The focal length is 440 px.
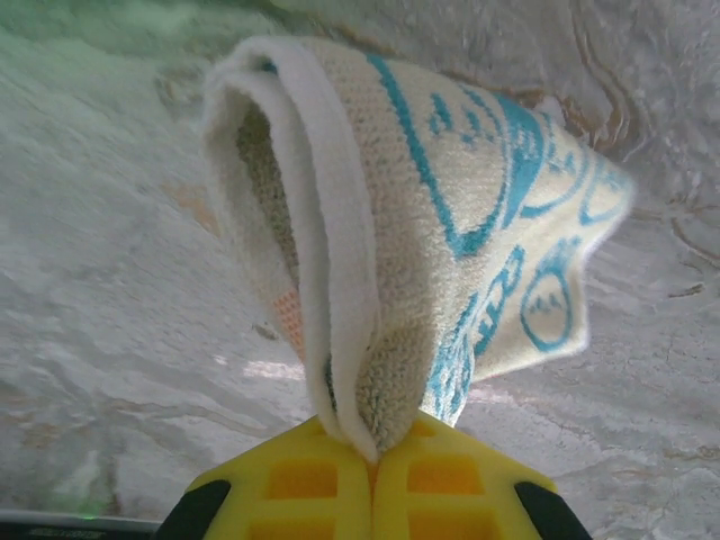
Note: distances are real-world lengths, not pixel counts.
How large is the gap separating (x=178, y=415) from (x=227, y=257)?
108mm

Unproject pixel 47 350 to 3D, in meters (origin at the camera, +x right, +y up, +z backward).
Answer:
(-0.194, -0.049, -0.266)

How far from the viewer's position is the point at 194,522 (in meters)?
0.054

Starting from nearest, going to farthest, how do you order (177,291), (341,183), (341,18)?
(341,183) → (341,18) → (177,291)

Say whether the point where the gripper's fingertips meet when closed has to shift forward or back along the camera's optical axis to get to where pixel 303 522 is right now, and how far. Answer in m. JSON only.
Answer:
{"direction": "back", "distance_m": 0.034}

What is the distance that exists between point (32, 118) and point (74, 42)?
0.160 feet

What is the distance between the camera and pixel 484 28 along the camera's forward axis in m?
0.250

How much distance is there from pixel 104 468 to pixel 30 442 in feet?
0.154

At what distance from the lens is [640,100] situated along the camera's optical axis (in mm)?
262

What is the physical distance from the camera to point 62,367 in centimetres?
26.8

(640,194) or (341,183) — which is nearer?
(341,183)

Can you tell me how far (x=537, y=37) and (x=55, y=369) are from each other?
349 mm

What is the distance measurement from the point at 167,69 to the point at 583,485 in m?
0.375

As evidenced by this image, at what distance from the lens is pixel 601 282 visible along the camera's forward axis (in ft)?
0.918

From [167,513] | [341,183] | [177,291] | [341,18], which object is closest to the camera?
[341,183]

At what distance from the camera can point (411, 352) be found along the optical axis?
0.071 meters

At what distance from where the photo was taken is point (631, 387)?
11.56 inches

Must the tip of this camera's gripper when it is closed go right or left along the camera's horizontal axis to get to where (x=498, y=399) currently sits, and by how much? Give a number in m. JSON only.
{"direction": "right", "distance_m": 0.086}

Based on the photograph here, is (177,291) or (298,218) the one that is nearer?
(298,218)

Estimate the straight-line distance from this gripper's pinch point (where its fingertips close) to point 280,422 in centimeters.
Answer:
20.8

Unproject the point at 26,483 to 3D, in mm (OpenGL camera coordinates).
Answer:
(-217, -136, -280)

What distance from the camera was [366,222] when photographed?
0.202ft

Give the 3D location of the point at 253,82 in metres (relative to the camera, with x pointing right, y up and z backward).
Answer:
(-0.016, 0.026, -0.061)

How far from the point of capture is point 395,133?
66 millimetres

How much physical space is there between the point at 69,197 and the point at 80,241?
2.6cm

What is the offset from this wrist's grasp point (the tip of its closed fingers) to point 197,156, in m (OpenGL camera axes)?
(-0.098, 0.100, -0.159)
